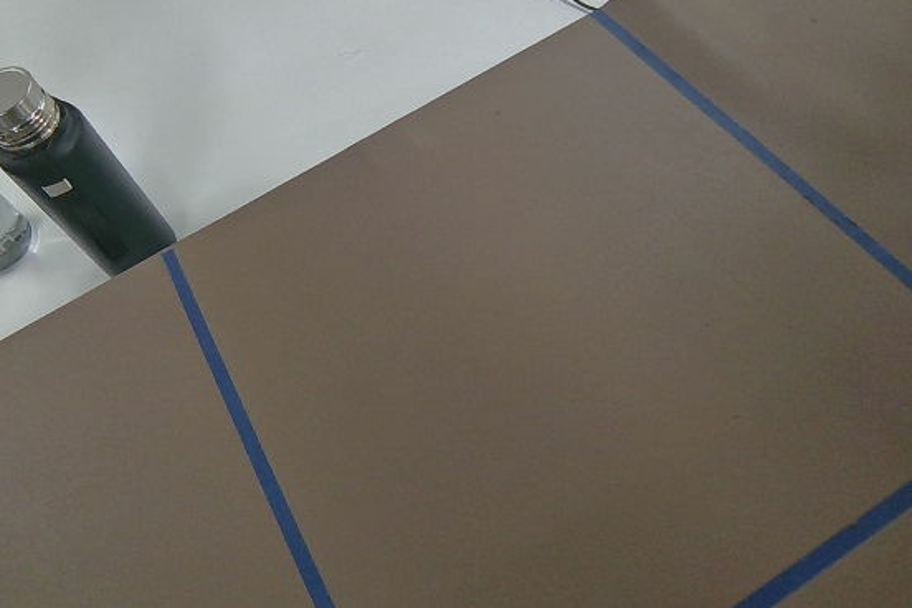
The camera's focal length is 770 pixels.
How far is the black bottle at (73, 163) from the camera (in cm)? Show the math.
True size: about 6.6 cm
Opposite edges: (33, 197), (102, 140)
Size in pixels = sqrt((102 - 33)^2 + (197 - 140)^2) = 89 px
Depth = focal length * true size / size in pixels = 770 * 6.6 / 89 = 57.1 cm
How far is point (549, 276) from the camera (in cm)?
52.0
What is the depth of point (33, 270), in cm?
73.4
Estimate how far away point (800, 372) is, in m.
0.455
